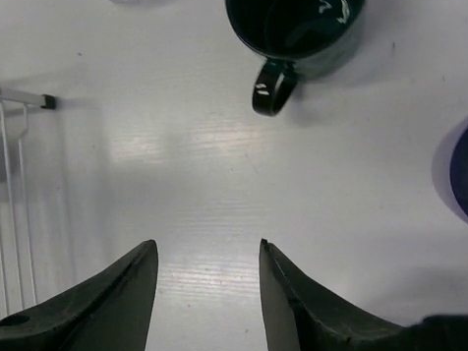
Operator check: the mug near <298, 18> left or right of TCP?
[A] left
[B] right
[B] right

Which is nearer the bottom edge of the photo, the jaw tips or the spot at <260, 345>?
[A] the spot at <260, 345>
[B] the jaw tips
[A] the spot at <260, 345>

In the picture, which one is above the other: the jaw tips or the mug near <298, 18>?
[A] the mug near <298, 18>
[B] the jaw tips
[A] the mug near <298, 18>

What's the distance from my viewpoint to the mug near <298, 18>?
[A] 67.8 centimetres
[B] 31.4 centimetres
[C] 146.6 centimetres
[B] 31.4 centimetres

